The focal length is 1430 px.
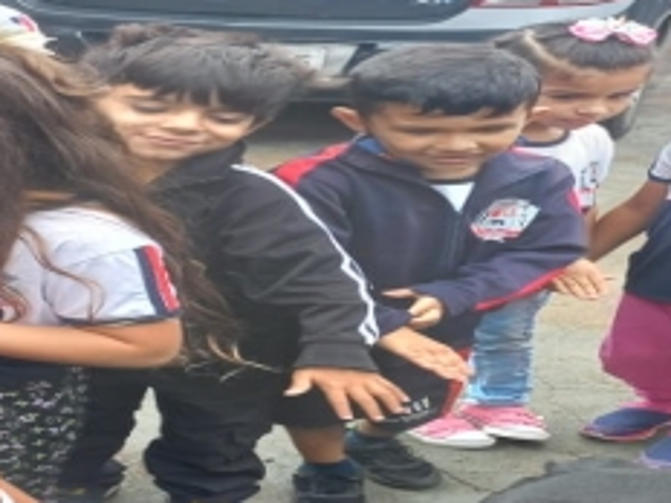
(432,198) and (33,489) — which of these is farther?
(432,198)

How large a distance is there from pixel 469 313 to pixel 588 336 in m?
1.61

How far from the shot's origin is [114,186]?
8.73ft

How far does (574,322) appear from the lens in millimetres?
5245

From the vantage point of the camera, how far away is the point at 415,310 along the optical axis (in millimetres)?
3341

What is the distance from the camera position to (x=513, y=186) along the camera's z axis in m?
3.59

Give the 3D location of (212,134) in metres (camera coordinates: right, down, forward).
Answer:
(-0.26, -0.24, 3.07)

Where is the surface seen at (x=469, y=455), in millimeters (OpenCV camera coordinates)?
(386, 585, 4047)

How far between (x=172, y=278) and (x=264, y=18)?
4248mm

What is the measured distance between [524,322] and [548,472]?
1963 mm

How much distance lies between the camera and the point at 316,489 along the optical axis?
12.0ft

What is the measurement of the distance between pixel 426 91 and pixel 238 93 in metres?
0.50

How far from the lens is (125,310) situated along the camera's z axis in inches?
101

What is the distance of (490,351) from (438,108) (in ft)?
3.34

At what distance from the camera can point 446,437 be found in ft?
13.5

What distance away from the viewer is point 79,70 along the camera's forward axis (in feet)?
9.14

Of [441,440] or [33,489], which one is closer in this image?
[33,489]

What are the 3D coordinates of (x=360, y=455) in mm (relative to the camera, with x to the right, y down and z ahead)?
(69, 563, 3906)

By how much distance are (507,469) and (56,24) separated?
3.87 m

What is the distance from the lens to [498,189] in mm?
3568
